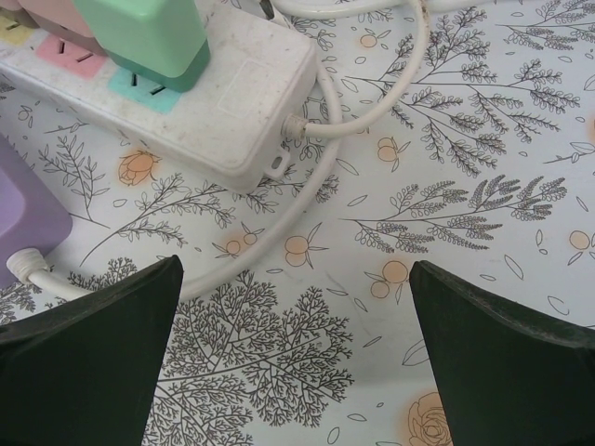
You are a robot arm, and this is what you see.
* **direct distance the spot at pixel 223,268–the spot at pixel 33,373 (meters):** 0.107
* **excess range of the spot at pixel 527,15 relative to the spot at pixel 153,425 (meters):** 0.051
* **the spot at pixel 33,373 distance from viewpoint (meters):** 0.068
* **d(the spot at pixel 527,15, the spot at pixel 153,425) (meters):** 0.287
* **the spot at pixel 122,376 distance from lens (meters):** 0.101
